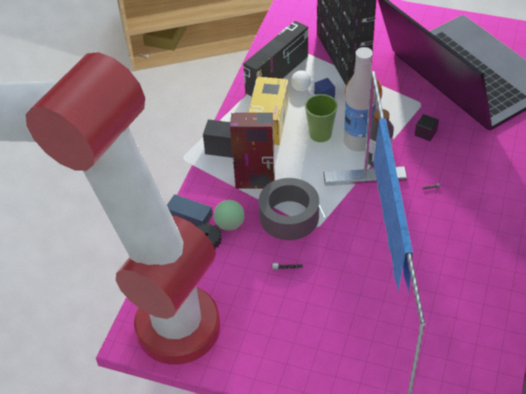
the spot at pixel (103, 118) observed depth:
3.8 feet
the block at (325, 88) observed depth:
6.1 feet
the ball at (228, 215) observed depth:
5.4 feet
the box at (278, 56) observed depth:
6.2 feet
the laptop at (459, 71) observed depth:
5.7 feet
the spot at pixel (36, 153) observed depth:
8.8 feet
depth of the spot at pixel (57, 72):
9.5 feet
true distance the laptop at (459, 71) to the ball at (228, 215):
1.7 feet
